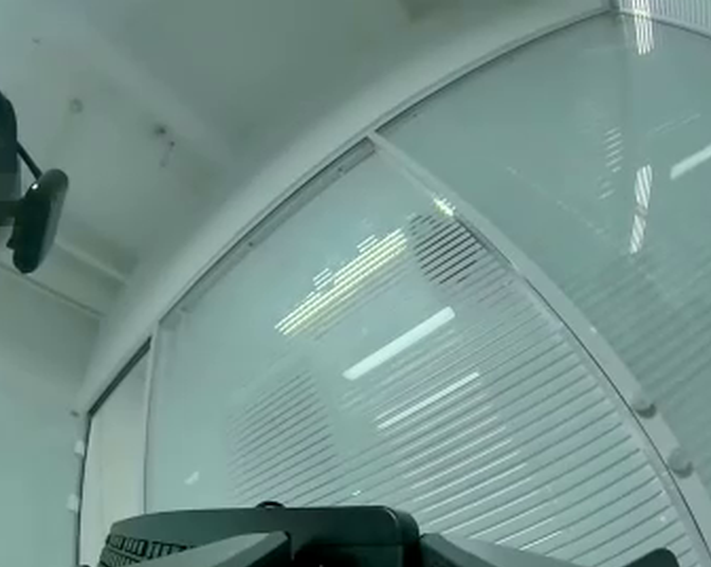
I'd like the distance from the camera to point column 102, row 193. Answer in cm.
201.5 centimeters
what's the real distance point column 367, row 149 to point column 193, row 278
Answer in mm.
867 millimeters
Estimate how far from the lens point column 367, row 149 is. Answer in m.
1.214 meters
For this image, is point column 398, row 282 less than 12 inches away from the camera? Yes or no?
No
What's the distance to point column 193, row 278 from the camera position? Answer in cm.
132.3 centimeters
